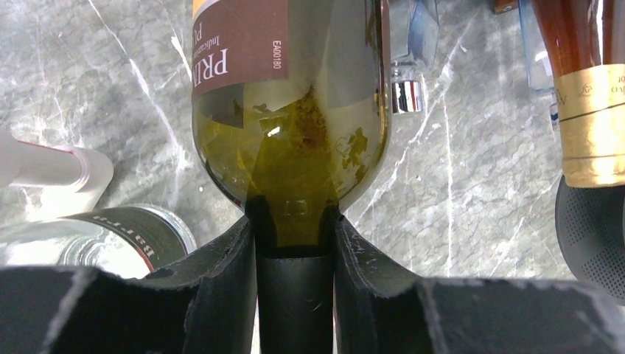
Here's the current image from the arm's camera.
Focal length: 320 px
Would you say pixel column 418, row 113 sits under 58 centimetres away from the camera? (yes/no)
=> yes
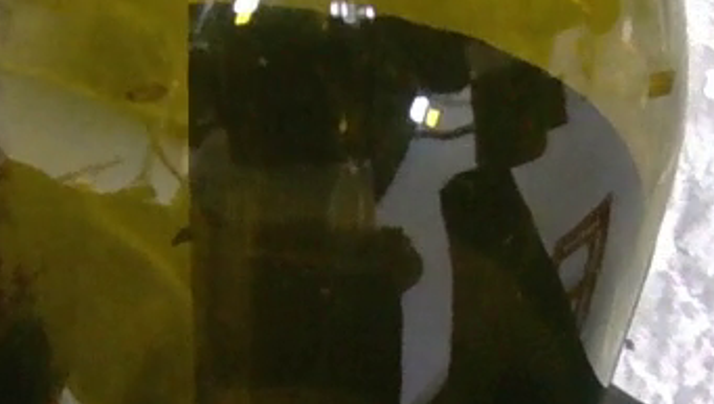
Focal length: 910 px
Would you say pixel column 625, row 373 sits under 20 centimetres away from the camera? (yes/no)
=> no
